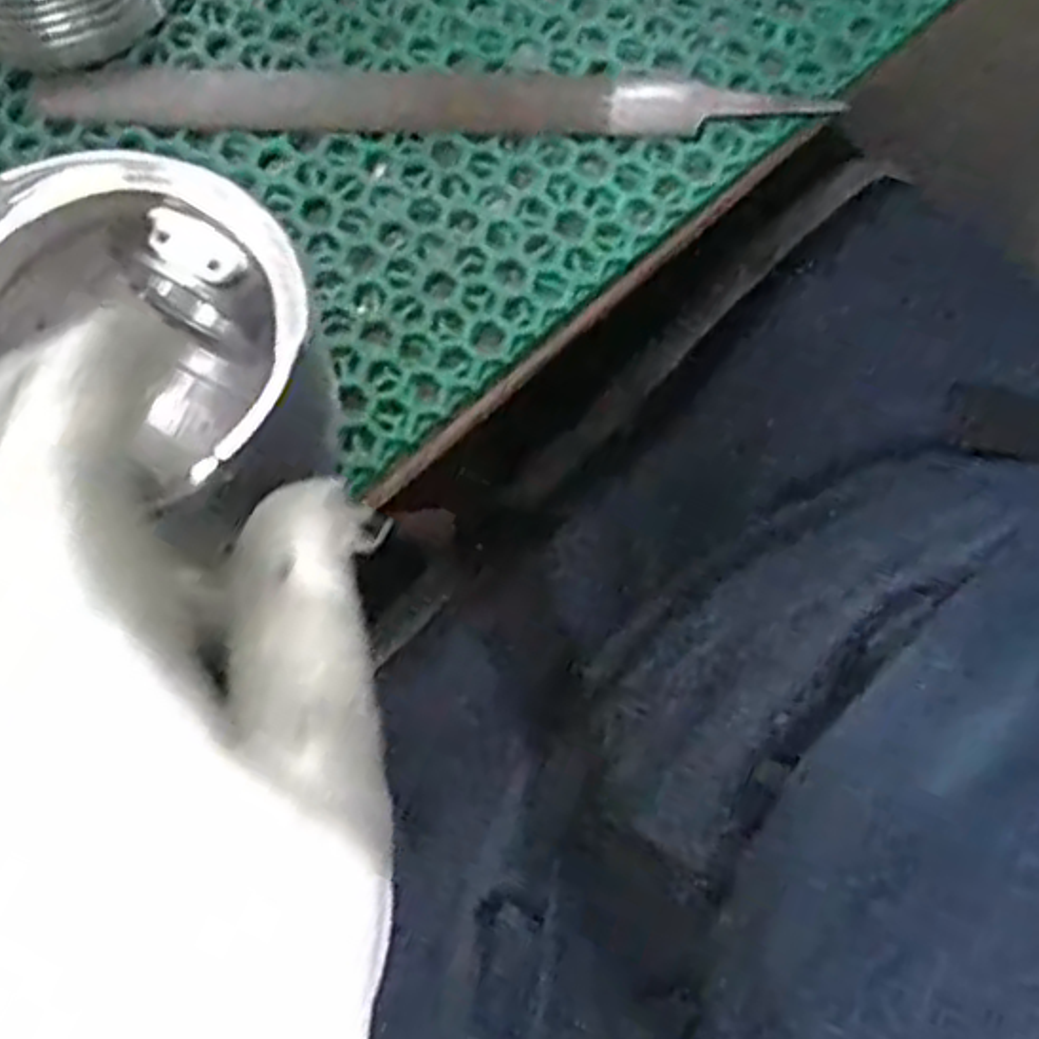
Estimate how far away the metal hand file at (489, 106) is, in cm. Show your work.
Edges: (34, 96), (843, 111)
Real size ≈ 24.4 cm
Apparent size = √((843 − 34)² + (111 − 96)²) = 809 px
Focal length ≈ 1170 px
Distance from the camera = focal length × real size / apparent size = 1170 × 24.4 / 809 = 35.3 cm
